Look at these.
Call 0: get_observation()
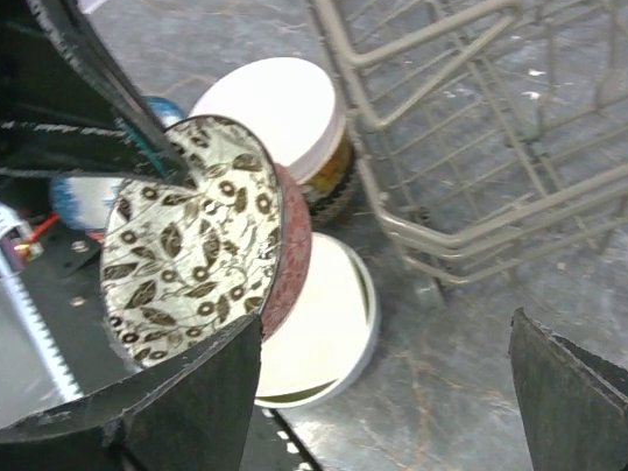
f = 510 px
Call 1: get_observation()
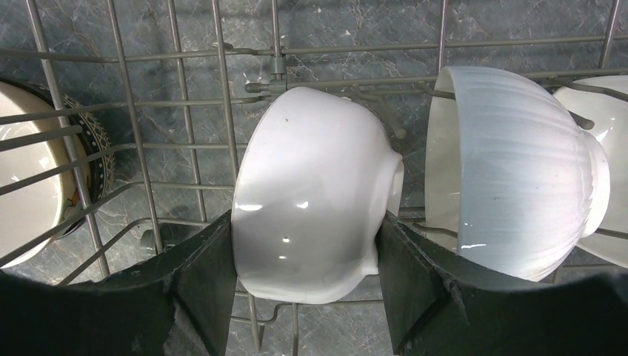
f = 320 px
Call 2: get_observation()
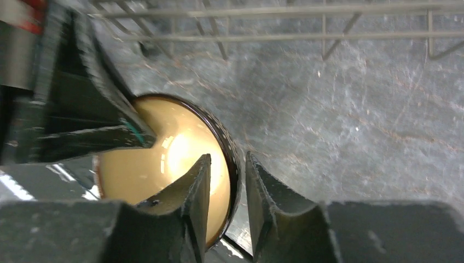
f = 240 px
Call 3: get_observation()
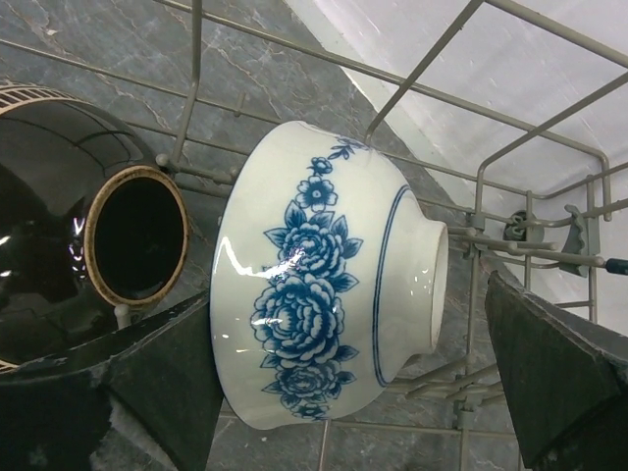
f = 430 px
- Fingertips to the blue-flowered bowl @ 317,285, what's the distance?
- ~4.1 centimetres
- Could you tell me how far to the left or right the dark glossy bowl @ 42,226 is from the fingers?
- left: 9.6 centimetres
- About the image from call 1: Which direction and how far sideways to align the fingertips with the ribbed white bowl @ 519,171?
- right: 7.8 centimetres
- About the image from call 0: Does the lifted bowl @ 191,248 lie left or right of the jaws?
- left
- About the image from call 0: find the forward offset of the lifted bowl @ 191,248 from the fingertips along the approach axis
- ~9.6 centimetres
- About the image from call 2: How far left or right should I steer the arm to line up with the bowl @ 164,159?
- left: 5.2 centimetres
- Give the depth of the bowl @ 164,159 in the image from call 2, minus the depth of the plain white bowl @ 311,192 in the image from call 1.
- 7.2 centimetres
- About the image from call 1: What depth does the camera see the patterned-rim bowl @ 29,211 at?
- ~17.5 centimetres
